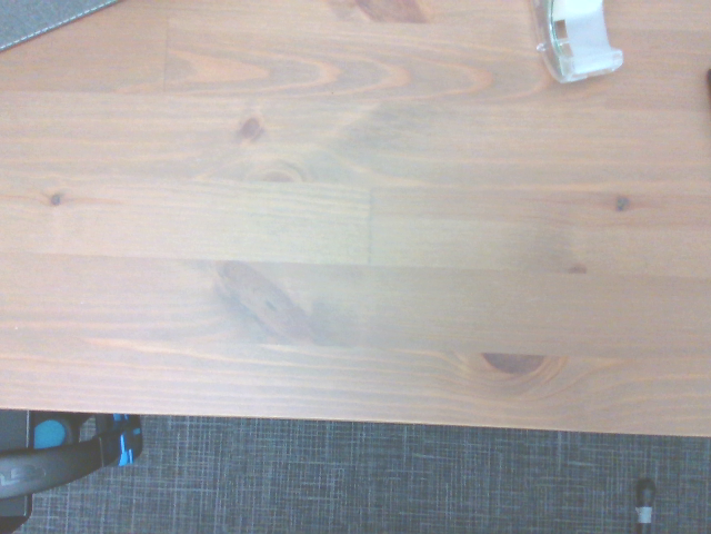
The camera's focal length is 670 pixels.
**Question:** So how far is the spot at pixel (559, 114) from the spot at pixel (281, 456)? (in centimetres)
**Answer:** 84.1

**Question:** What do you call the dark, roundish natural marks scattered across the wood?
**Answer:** knots

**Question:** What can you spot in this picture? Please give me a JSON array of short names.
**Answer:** ["wooden table", "clear tape dispenser", "grey stitched item", "black and blue object", "dark carpet", "black object with a pale band"]

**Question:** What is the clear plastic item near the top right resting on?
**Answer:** the wooden tabletop

